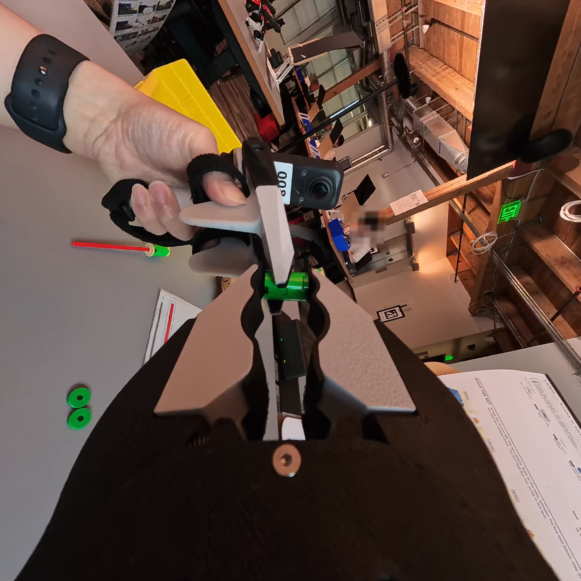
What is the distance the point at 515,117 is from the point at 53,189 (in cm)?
382.2

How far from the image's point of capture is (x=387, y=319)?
127.96 inches

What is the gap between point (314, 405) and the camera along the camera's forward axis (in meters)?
0.459

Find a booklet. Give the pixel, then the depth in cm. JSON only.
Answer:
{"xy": [518, 440], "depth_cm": 38.1}

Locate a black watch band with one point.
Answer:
[37, 94]

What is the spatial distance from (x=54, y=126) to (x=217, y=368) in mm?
214

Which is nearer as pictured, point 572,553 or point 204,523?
point 204,523

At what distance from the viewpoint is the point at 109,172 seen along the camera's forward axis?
18.0 cm

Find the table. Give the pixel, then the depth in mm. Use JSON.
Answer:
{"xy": [47, 314], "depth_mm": 208}

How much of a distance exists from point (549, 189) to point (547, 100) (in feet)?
4.475

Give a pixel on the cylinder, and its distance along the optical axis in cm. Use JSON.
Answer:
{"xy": [292, 284], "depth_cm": 12.7}

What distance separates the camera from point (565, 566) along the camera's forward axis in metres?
0.299

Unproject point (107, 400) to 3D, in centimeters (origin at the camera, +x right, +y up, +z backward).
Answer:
(-17.0, -10.2, -22.7)

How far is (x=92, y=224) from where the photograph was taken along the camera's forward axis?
270 mm

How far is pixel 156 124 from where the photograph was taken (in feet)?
0.527

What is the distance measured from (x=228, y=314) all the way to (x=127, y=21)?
1.542 m

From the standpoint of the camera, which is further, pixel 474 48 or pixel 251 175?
pixel 474 48

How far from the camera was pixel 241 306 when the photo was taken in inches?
3.95

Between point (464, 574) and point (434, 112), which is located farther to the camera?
point (434, 112)

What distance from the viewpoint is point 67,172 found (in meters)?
0.265

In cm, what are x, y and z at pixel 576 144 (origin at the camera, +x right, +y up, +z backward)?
(325.1, 165.4, -276.6)
